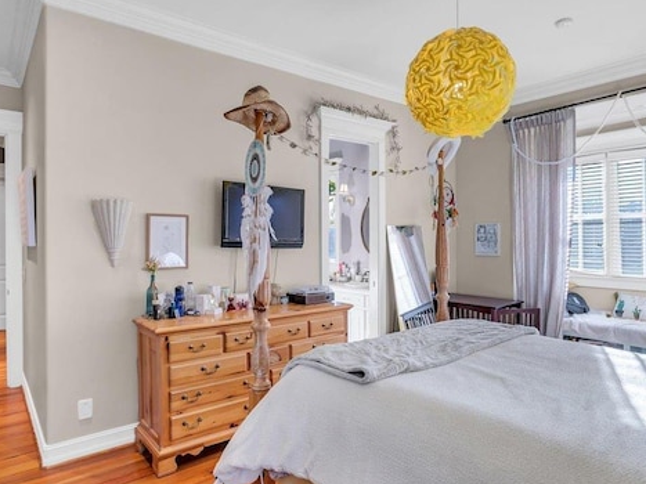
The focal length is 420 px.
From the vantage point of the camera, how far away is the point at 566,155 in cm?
407

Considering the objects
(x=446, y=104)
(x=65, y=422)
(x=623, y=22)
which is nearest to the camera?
(x=446, y=104)

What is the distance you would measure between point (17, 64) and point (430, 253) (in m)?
4.28

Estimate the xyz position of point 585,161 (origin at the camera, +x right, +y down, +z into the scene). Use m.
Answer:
(2.90, -0.90, 4.83)

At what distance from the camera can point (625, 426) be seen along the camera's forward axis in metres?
1.28

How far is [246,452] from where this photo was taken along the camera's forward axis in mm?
1667

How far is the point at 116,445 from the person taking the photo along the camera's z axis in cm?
269

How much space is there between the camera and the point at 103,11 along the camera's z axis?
2590 mm

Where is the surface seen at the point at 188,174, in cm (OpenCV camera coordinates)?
(-97, -48, 299)

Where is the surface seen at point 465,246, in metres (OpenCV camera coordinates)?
(1.61, 0.05, 4.91)

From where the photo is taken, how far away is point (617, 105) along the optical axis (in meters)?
4.15

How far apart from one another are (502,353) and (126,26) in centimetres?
297

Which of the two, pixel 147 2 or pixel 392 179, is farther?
pixel 392 179

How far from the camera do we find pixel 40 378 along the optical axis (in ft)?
8.86

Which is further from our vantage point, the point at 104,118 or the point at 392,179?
the point at 392,179

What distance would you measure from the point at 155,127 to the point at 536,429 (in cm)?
270

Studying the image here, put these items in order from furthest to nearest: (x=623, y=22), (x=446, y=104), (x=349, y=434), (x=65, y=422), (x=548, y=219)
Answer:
(x=548, y=219) > (x=623, y=22) > (x=65, y=422) > (x=446, y=104) > (x=349, y=434)

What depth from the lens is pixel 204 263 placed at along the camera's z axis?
3.06 m

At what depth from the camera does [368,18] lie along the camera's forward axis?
9.69ft

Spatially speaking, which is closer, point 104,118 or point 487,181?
point 104,118

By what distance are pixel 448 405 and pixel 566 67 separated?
367 centimetres

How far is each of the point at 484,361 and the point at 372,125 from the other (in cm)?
282

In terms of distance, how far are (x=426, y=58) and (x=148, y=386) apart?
2.47 metres
